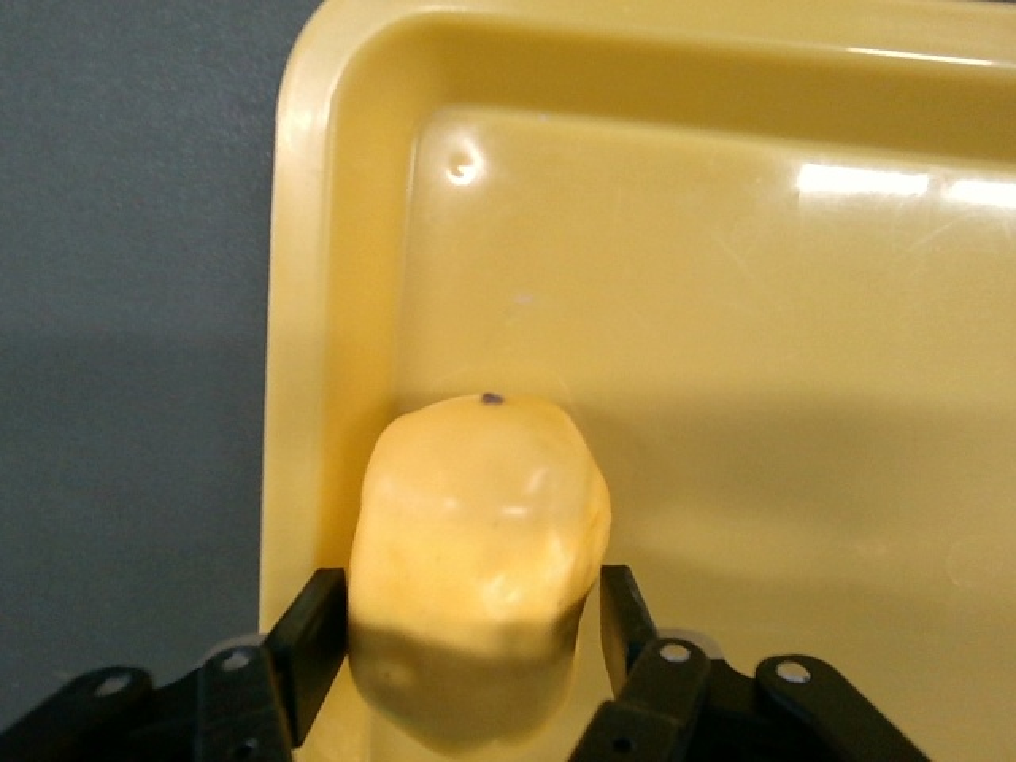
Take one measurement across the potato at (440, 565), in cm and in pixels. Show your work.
Actual span: about 5.2 cm
Edge pixels: (353, 550), (589, 592)
Span in pixels = sqrt((589 - 353)^2 + (592 - 550)^2) = 240 px
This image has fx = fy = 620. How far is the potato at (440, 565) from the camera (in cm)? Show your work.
Depth = focal length * actual span / span in pixels = 620 * 5.2 / 240 = 13.4 cm
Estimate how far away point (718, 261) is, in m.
0.161
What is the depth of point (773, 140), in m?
0.156
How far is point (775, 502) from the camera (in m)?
0.171
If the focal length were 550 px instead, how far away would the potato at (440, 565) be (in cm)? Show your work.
Depth = focal length * actual span / span in pixels = 550 * 5.2 / 240 = 11.9 cm
